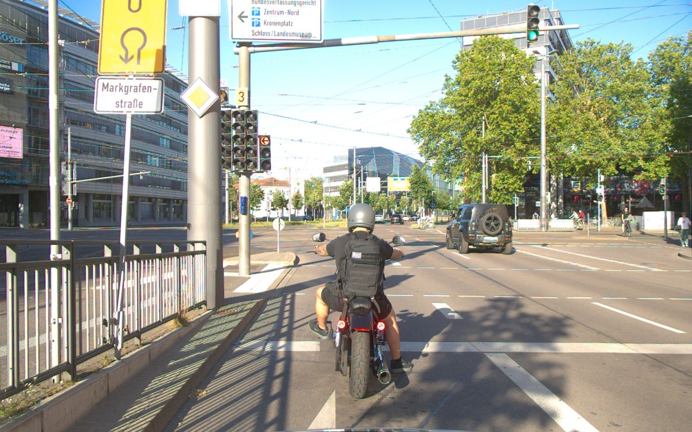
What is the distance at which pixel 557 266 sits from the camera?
17.9 meters

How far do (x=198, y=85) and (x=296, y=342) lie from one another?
7.47 m

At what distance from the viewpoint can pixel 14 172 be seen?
2621 inches

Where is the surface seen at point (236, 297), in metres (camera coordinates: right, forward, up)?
(-2.02, 10.15, -1.41)

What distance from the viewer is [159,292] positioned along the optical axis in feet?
19.2

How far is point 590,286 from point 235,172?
851 cm

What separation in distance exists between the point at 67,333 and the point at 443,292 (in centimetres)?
837

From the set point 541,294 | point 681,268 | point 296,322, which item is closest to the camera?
point 296,322

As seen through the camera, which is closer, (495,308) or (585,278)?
(495,308)

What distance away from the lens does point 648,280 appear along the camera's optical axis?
14202mm

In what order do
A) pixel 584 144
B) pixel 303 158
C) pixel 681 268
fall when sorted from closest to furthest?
pixel 681 268, pixel 303 158, pixel 584 144

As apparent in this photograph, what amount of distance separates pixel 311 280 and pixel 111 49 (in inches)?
341

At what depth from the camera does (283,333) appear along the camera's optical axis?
7.44 metres

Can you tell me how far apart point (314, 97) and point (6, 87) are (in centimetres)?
5690

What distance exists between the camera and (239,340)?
703cm

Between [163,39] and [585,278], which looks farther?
[585,278]

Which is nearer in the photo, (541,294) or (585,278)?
(541,294)

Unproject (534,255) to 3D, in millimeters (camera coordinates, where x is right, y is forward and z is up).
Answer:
(7070, 22477, -1567)

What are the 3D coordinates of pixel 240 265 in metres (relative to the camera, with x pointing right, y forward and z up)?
(-3.19, 16.66, -1.44)

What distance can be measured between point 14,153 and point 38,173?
23.7 feet

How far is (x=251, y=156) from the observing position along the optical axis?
13.7m

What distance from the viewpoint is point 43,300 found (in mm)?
3756

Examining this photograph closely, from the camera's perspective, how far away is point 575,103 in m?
62.9
